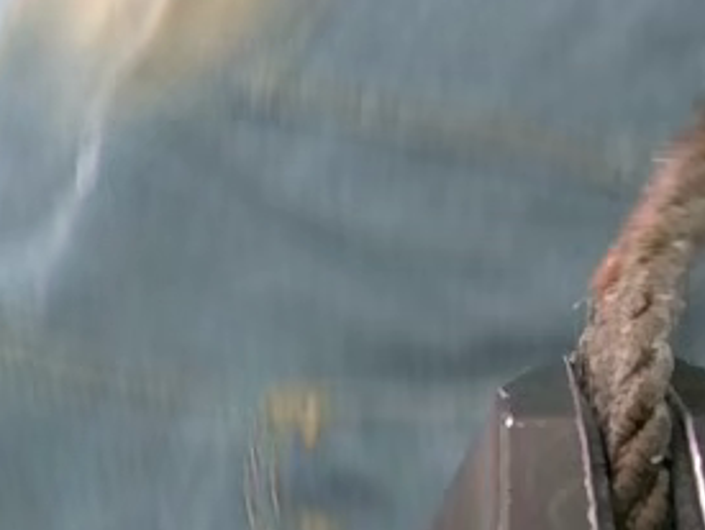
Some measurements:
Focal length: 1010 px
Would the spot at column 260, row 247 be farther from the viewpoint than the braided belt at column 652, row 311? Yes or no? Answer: yes
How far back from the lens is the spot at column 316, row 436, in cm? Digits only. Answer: 22.4
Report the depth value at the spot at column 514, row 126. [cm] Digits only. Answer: 24.5
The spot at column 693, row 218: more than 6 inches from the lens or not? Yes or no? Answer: no
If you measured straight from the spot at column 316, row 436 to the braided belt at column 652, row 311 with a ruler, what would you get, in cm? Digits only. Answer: 15.2
